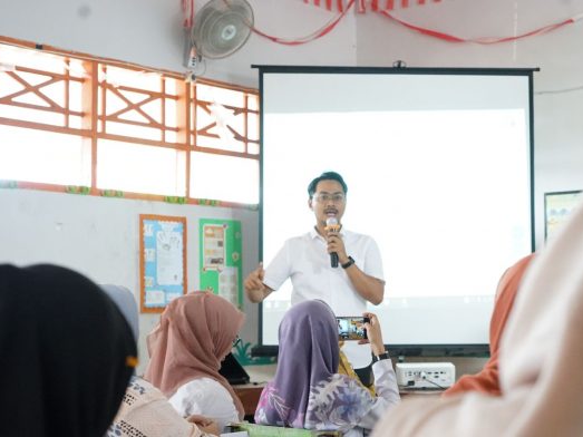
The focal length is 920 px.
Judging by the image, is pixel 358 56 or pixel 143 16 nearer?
pixel 143 16

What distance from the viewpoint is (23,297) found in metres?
1.09

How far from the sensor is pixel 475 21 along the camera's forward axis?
569 cm

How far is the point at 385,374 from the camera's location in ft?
9.95

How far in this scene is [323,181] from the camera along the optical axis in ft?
15.2

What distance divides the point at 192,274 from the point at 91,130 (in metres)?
0.99

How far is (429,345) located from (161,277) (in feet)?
5.04

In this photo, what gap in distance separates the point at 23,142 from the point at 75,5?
780 mm

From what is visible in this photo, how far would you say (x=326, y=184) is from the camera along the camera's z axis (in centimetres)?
462

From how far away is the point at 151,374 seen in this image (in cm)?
325

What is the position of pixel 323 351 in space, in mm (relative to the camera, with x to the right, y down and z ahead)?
(102, 421, 2908)

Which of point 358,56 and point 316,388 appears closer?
point 316,388

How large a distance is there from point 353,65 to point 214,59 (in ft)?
3.74

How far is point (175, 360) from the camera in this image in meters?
3.16

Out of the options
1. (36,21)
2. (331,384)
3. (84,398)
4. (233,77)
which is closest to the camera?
(84,398)

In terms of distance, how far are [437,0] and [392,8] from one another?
312 mm

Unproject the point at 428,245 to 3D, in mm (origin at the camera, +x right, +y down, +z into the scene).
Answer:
(770, 153, 5157)

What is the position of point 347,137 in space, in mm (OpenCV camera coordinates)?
(315, -456, 5196)

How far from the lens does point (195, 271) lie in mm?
5169

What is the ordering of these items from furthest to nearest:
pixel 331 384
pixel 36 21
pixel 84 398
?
pixel 36 21, pixel 331 384, pixel 84 398

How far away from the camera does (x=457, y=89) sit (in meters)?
5.23

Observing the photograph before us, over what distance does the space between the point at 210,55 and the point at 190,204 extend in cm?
85
